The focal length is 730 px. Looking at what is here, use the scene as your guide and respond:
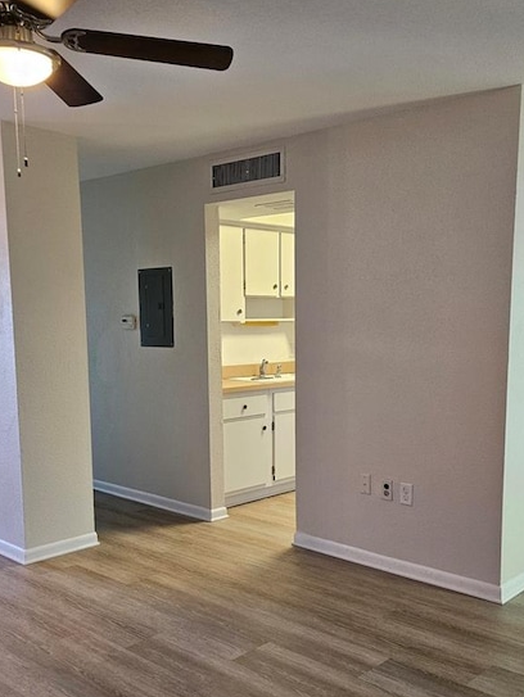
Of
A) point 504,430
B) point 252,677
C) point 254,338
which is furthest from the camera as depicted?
point 254,338

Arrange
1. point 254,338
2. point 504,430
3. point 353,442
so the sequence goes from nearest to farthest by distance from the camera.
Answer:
point 504,430 < point 353,442 < point 254,338

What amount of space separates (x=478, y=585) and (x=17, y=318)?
113 inches

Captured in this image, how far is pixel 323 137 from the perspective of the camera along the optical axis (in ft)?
13.7

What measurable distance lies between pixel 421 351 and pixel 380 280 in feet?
1.49

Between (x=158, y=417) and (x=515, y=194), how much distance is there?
302 cm

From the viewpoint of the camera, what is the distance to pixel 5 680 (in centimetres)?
281

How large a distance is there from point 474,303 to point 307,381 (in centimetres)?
117

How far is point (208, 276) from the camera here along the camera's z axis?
4.97 metres

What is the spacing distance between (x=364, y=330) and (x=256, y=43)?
5.45ft

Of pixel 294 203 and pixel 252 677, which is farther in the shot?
pixel 294 203

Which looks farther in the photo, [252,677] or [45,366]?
[45,366]

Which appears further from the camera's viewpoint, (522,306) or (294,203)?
(294,203)

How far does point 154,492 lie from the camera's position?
5.46 m

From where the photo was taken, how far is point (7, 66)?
2.24 meters

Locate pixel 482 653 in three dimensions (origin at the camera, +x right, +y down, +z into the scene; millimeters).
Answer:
(933, 1292, 2925)

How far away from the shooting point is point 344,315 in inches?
161

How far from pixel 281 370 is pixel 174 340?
1.59m

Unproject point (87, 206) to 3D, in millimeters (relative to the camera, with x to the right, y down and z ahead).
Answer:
(-1359, -1101, 5914)

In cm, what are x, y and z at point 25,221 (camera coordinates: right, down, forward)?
(-131, -69, 419)

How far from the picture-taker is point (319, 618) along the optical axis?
131 inches

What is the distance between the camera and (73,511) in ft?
14.5

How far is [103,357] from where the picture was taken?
586 centimetres
